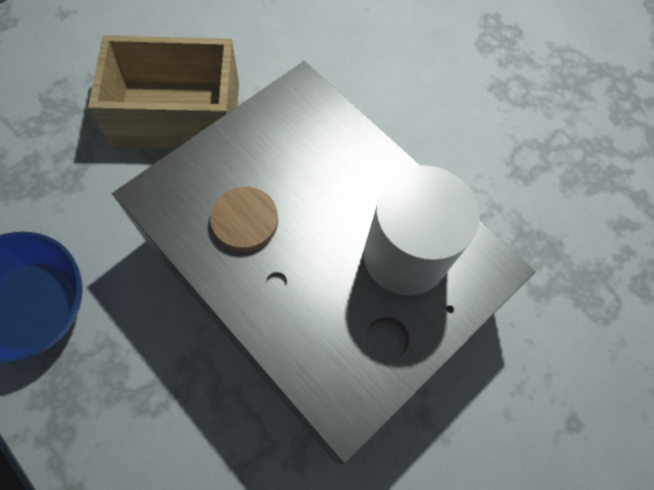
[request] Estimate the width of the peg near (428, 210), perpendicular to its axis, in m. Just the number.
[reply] 0.052
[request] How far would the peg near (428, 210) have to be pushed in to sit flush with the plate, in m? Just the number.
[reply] 0.061
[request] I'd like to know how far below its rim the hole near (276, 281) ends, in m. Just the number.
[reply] 0.004
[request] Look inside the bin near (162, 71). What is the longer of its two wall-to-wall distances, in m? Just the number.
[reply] 0.087
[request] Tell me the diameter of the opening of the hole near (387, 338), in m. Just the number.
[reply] 0.025
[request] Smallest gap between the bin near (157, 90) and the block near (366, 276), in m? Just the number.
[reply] 0.019
